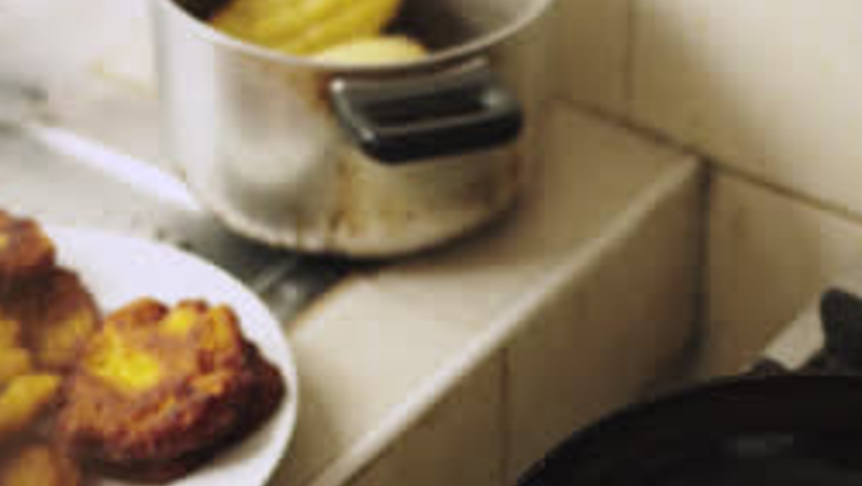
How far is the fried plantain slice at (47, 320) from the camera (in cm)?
82.9
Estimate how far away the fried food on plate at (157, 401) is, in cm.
75.9
